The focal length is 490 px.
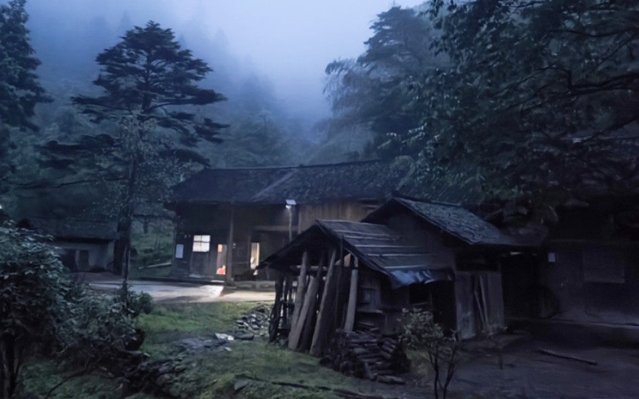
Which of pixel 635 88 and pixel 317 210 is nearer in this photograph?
pixel 635 88

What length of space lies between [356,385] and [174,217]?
23711mm

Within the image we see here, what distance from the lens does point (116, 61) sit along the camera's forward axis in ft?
95.9

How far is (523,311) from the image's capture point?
16.2 m

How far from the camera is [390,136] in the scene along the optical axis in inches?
1248

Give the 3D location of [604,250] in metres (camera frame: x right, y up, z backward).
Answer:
(8.66, -1.56, -14.95)

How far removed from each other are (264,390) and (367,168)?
17628mm

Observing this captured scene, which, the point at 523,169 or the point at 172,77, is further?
the point at 172,77

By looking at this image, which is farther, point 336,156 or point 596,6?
point 336,156

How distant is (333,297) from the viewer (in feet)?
38.0

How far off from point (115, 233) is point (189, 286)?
8.20 meters

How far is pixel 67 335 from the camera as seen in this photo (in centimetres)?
920

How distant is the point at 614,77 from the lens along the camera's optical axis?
9758 millimetres

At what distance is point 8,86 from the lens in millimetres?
28281

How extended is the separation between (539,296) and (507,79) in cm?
832

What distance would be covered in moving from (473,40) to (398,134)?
22221 millimetres

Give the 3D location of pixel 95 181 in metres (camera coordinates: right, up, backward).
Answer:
(-13.07, 1.02, -28.62)

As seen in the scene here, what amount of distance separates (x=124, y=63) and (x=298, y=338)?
23.9 metres

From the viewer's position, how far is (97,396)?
1073 centimetres

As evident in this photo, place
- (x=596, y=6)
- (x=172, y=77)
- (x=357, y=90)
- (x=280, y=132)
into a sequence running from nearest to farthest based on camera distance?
(x=596, y=6) < (x=172, y=77) < (x=357, y=90) < (x=280, y=132)

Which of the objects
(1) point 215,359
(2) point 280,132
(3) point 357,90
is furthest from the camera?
(2) point 280,132

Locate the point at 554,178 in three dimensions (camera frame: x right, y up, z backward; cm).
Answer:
(572, 51, -1195)

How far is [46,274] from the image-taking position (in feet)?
27.6
